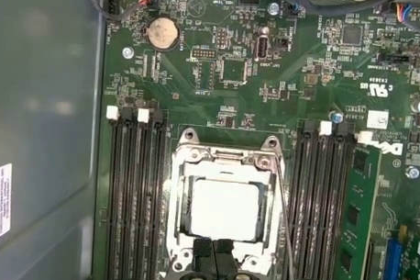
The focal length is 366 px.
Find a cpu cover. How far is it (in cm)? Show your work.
Pixel: (226, 160)
Edge pixels: (169, 198), (284, 208)
Size in pixels = sqrt((284 - 169)^2 + (208 - 198)^2) = 115 px
True size ≈ 7.8 cm
Depth = focal length * true size / size in pixels = 366 * 7.8 / 115 = 24.8 cm
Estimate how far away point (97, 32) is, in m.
0.240
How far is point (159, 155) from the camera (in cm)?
25.0
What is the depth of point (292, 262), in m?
0.246
